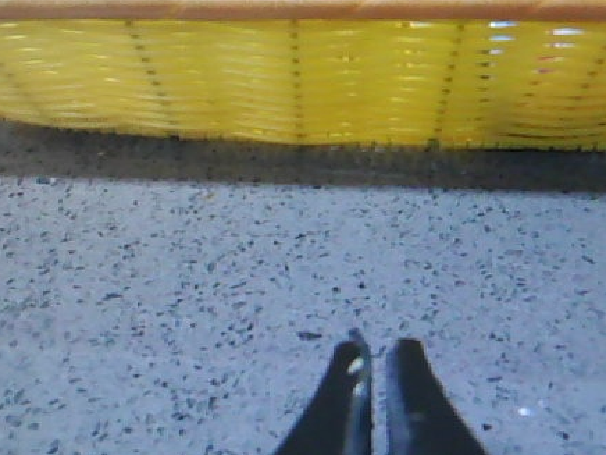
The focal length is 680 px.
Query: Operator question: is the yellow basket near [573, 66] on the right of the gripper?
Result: Yes
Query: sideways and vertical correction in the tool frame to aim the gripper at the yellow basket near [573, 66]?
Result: Right: 5.9 cm; up: 3.9 cm
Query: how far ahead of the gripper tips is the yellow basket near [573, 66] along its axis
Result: ~9.8 cm
